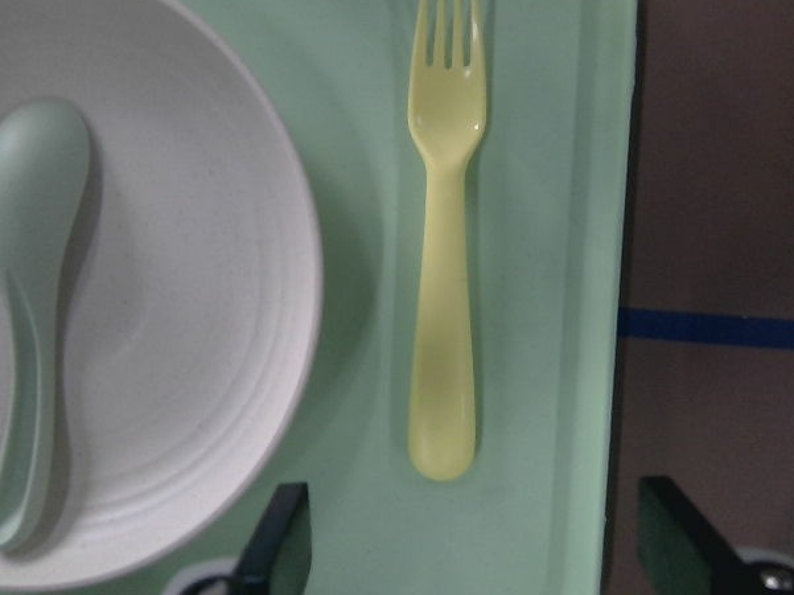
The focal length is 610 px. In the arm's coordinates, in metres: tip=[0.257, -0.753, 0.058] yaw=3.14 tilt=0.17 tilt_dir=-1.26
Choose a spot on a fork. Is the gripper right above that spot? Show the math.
Fork: at (444, 226)
Going straight down, the gripper lands at: (469, 460)
Error right in the picture ~ -0.006 m
Error up in the picture ~ 0.078 m
Picture right, in the arm's axes = (cos(yaw), sin(yaw)) = (cos(3.14), sin(3.14)) = (-1.000, 0.002)
Picture up, in the arm's axes = (-sin(yaw), cos(yaw)) = (-0.002, -1.000)
Move = error right * picture right + error up * picture up = -0.006 * (-1.000, 0.002) + 0.078 * (-0.002, -1.000) = (0.006, -0.078) m
Goal = tip + move = (0.257, -0.753) + (0.006, -0.078) = (0.263, -0.831) m
Distance to move = sqrt(0.006**2 + (-0.078)**2) = 0.078 m
Lined up (within 0.02 m)? 0.078 >= 0.02, so no
